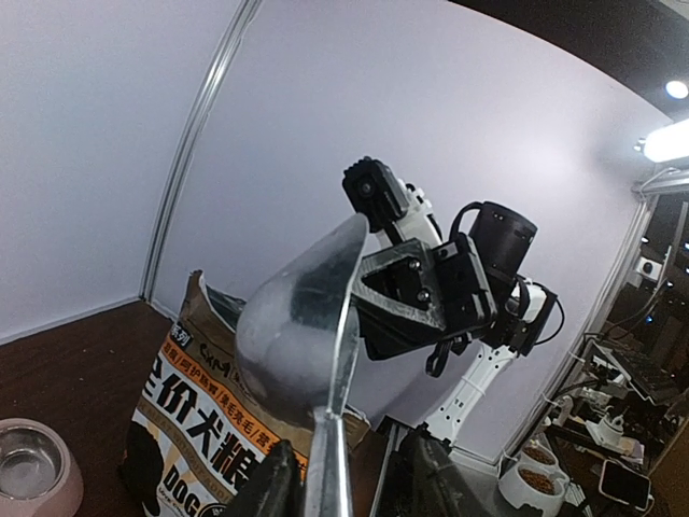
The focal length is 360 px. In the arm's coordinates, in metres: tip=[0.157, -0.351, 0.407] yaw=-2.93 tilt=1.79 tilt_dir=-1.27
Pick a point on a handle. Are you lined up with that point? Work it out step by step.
Handle: at (328, 431)
Where the gripper would land if it went straight down: below the image
Offset right in the image ~ -0.011 m
Offset up in the image ~ -0.004 m
Image right, in the arm's axes = (cos(yaw), sin(yaw)) = (cos(-2.93), sin(-2.93)) = (-0.978, -0.210)
Image up, in the arm's axes = (-sin(yaw), cos(yaw)) = (0.210, -0.978)
Move = offset right * image right + offset up * image up = -0.011 * (-0.978, -0.210) + (-0.004) * (0.210, -0.978) = (0.010, 0.006) m
Target = tip + move = (0.157, -0.351) + (0.010, 0.006) = (0.167, -0.345) m
Length of the move = sqrt(0.010**2 + 0.006**2) = 0.012 m
Lined up (within 0.02 m)? 0.012 < 0.02, so yes
